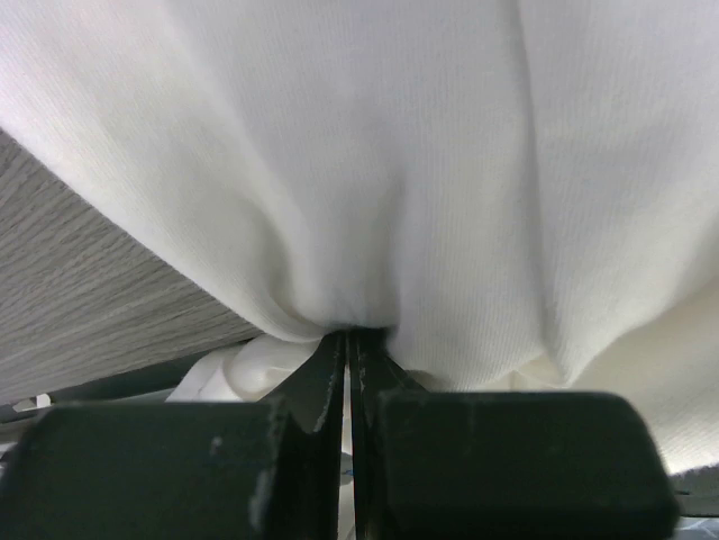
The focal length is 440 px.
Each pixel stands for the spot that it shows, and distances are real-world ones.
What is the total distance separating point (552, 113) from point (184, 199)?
75 mm

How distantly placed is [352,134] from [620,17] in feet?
0.151

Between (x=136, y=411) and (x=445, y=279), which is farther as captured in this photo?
(x=445, y=279)

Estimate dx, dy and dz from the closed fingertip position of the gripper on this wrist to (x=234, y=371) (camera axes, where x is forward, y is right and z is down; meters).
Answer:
(-0.001, -0.039, 0.015)

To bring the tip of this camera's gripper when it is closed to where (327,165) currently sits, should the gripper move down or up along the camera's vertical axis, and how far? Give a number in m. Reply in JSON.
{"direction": "up", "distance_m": 0.040}

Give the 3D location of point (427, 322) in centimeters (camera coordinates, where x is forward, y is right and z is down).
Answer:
(10.7, 1.6, 1.2)

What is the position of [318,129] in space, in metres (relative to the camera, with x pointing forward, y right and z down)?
(0.087, -0.008, -0.028)

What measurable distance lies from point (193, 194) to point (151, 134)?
0.049 ft

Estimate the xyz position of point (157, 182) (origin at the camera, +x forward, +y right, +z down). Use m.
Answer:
(0.093, -0.043, -0.019)

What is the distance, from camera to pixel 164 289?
0.140 metres

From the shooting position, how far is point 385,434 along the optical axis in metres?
0.036

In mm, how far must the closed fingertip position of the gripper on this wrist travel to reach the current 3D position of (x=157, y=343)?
76

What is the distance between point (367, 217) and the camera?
99 mm

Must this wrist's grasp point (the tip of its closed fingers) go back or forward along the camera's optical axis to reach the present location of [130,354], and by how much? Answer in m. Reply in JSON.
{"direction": "forward", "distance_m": 0.030}

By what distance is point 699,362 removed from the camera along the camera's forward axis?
3.66 inches

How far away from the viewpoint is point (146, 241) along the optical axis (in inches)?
3.86

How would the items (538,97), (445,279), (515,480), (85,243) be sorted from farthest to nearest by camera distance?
(85,243), (445,279), (538,97), (515,480)

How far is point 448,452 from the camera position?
31mm

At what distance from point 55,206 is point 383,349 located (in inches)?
3.87

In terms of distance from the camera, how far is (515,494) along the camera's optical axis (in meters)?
0.030

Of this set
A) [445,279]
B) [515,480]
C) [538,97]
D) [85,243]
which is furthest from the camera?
[85,243]

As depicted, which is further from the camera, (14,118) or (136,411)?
(14,118)

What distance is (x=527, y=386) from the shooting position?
0.111 meters

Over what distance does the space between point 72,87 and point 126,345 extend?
12.3 centimetres

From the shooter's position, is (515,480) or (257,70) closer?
(515,480)

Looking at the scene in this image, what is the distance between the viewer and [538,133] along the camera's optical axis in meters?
0.075

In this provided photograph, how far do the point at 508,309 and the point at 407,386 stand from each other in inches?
1.14
